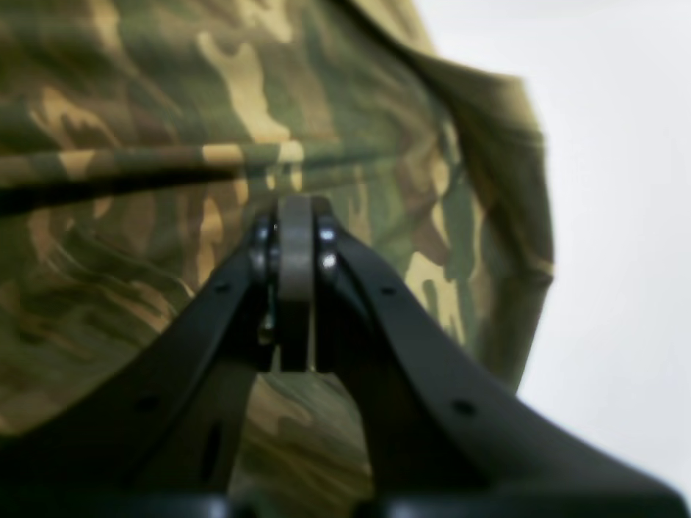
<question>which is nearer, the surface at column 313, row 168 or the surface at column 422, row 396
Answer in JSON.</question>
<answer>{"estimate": "surface at column 422, row 396"}</answer>
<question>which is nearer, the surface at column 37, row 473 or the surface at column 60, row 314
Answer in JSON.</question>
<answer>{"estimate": "surface at column 37, row 473"}</answer>
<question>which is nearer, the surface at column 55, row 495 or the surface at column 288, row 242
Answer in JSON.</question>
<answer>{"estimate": "surface at column 55, row 495"}</answer>
